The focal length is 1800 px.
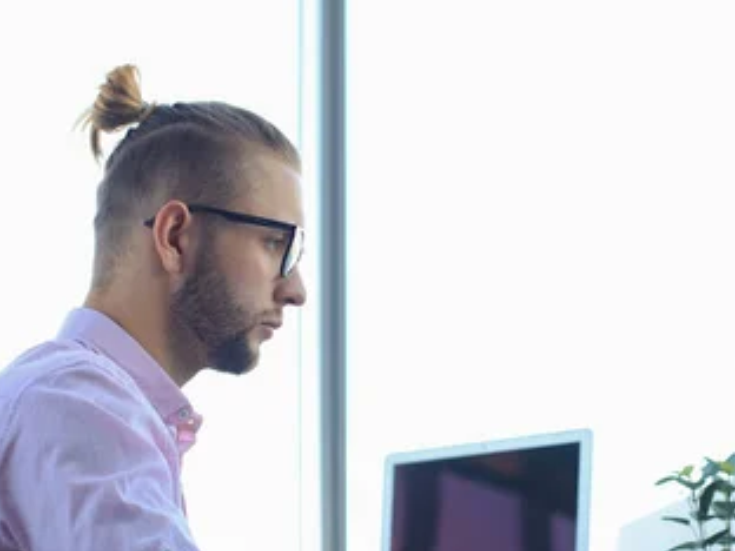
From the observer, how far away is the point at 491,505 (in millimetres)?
3199

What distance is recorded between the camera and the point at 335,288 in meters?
4.11

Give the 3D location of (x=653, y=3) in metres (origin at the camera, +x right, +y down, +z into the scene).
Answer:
(0.70, -0.66, 4.40)

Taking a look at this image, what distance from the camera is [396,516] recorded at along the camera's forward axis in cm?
333

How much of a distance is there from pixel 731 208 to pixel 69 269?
156 cm

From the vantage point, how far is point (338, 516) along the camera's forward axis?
13.3ft

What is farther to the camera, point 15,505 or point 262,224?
point 262,224

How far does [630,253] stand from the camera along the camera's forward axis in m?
4.23

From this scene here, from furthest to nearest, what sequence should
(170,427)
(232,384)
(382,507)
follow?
(232,384) > (382,507) > (170,427)

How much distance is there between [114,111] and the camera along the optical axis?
7.31 feet

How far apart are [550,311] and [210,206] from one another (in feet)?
7.40

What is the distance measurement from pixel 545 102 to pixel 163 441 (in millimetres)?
2718

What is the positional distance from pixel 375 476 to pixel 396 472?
763mm

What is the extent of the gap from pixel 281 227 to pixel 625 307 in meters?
2.27

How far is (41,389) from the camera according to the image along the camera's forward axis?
1655 millimetres

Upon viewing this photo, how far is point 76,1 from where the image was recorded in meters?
4.18

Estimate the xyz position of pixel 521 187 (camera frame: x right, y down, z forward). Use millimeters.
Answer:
(366, -209, 4276)

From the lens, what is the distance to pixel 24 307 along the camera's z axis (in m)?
3.99

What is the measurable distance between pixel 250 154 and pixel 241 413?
6.66 ft

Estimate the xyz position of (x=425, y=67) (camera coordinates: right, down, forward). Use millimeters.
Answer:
(138, -496, 4308)

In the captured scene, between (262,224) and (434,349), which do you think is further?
(434,349)

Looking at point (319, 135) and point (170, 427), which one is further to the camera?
point (319, 135)

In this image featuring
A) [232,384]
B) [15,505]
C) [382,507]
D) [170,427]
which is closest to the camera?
[15,505]
